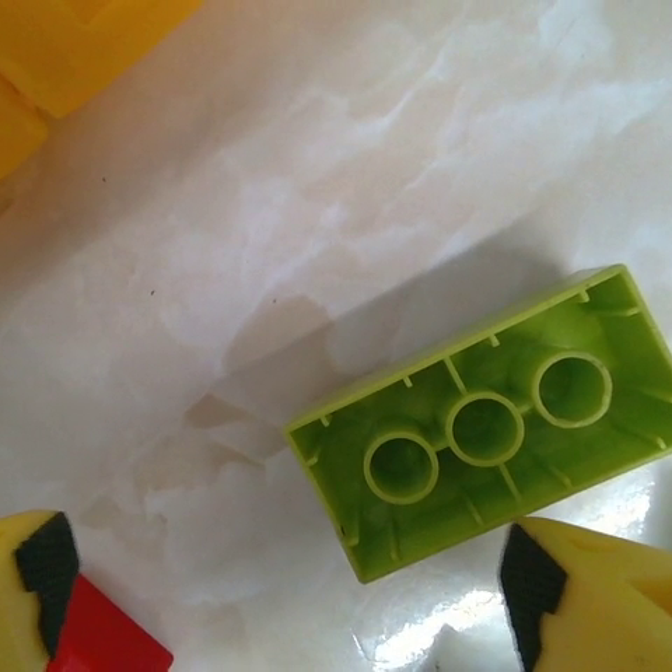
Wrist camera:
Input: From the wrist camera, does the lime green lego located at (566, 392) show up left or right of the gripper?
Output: right
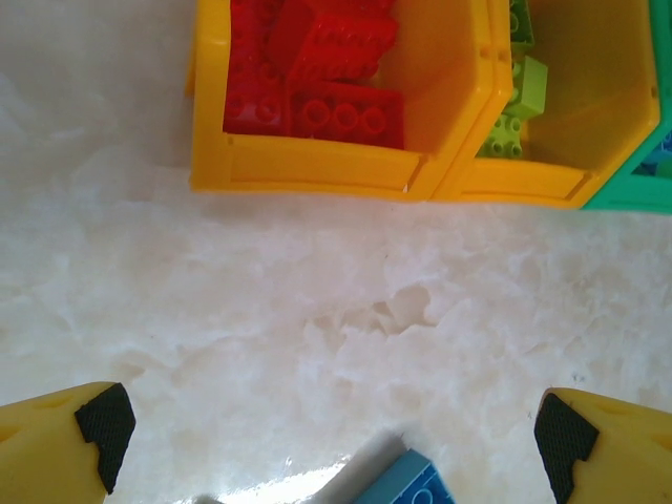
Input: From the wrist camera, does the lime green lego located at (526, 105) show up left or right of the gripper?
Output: right
